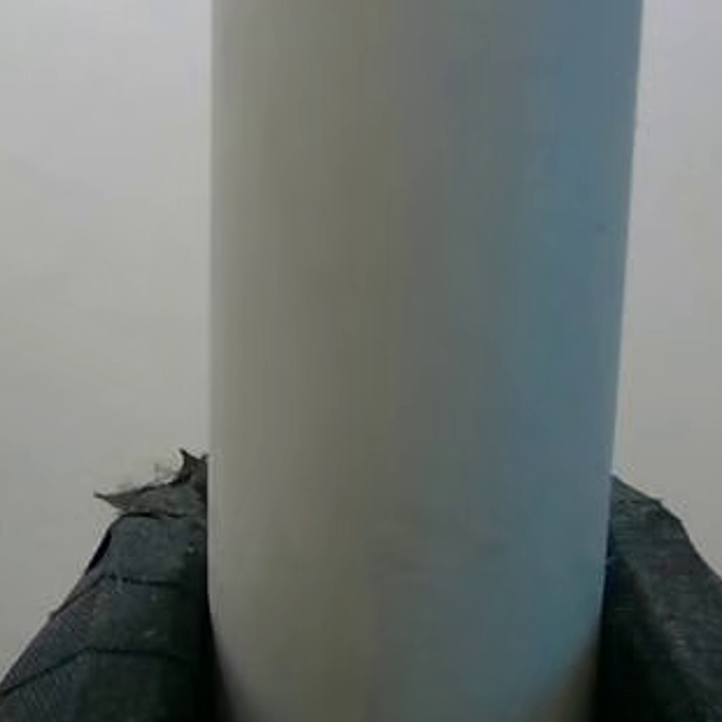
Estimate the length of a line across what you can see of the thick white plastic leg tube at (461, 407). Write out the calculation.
Physical size ~ 2.9 cm
Edges: (215, 406), (613, 408)
Apparent size = sqrt((613 - 215)**2 + (408 - 406)**2) = 398 px
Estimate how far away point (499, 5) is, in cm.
5.9
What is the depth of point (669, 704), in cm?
6.2
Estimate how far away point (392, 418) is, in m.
0.06
